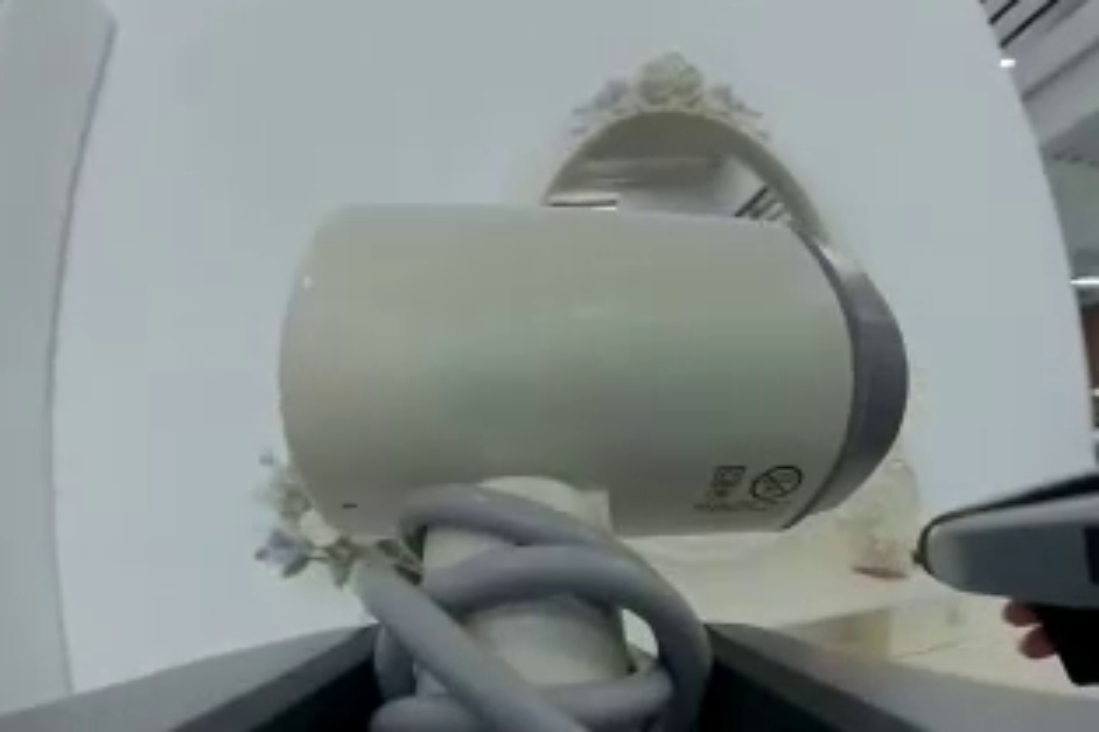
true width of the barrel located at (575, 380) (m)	0.058
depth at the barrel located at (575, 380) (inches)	3.7
